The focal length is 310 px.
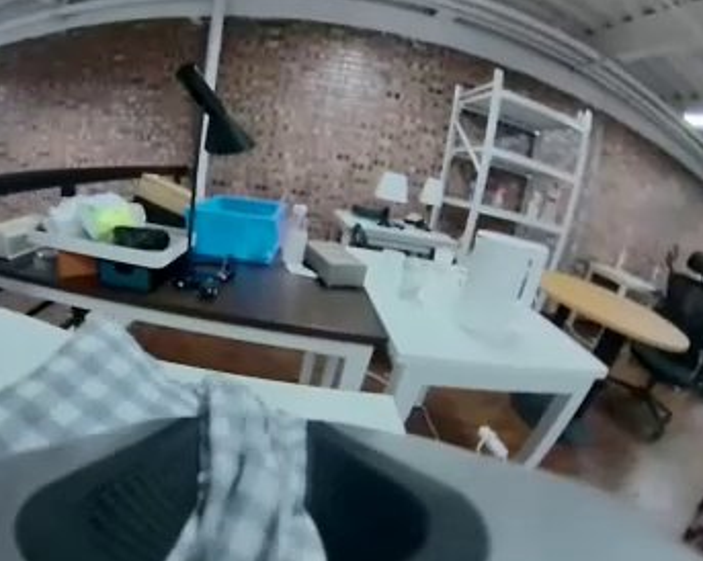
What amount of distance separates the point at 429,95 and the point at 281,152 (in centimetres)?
141.1

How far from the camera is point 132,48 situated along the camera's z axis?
6.369 ft

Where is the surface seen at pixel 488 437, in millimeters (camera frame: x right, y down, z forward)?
(714, 759, 1491)

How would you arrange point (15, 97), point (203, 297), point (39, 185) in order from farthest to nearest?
point (15, 97)
point (39, 185)
point (203, 297)

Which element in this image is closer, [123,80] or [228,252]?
[228,252]

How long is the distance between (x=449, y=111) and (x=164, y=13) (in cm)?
271.6

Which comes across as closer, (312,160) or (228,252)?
(228,252)

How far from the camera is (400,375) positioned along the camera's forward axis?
2.065ft

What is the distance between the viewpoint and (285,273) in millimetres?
893

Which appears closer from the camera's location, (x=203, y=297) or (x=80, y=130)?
(x=203, y=297)

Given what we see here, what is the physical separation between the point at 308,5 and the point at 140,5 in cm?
156.4

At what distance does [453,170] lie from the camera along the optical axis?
2.817 metres

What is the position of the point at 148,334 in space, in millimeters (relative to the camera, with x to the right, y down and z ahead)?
(-1208, 349, 1586)

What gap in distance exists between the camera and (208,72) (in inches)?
81.41

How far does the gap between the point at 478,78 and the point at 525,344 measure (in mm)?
2784

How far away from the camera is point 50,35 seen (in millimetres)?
1625

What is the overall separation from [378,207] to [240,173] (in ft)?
4.175

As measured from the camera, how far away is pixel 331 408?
41.1 centimetres

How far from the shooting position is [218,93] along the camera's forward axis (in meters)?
2.262

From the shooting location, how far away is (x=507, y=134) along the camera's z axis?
9.161 ft

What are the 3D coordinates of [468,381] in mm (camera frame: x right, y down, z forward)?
(255, 212, 667)

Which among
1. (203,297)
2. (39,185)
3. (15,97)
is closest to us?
(203,297)

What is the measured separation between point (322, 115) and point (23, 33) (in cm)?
346.4
